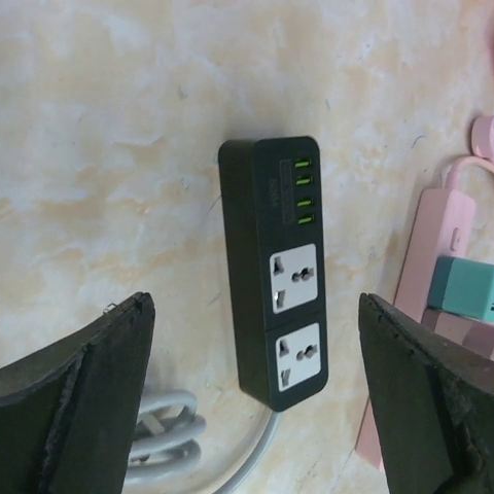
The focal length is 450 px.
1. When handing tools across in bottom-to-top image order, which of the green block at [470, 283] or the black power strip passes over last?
The black power strip
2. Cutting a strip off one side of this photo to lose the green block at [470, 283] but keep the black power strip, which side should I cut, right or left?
Right
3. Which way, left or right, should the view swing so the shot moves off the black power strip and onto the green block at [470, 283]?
Right
